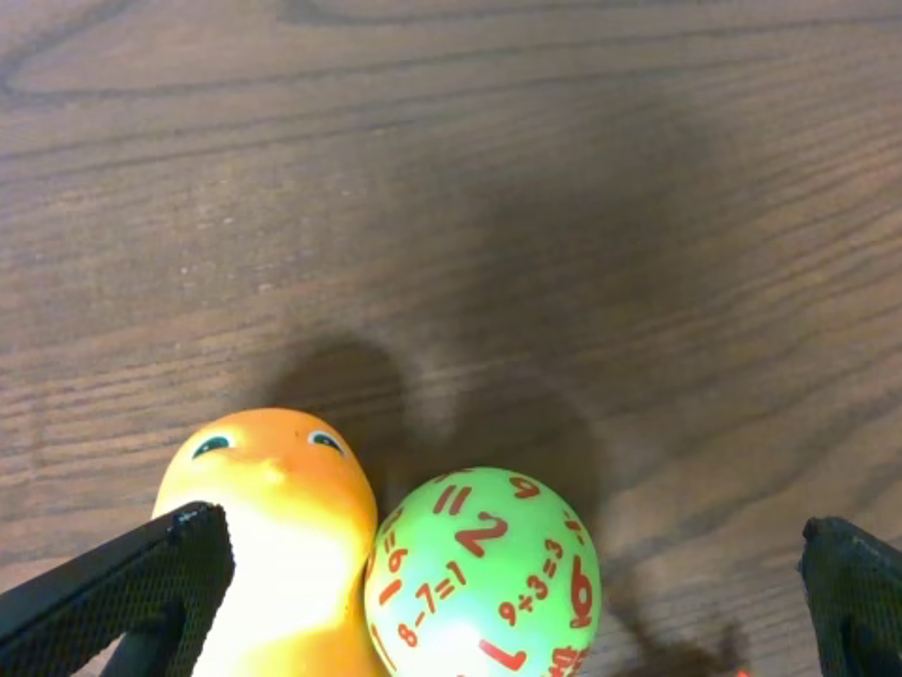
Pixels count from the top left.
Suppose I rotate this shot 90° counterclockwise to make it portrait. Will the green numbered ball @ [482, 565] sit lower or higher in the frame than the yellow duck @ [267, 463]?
Higher.

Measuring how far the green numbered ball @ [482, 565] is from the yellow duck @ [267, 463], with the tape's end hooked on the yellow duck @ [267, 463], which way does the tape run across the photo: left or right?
Right.

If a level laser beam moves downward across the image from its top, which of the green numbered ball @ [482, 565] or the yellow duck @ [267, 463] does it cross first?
The yellow duck.

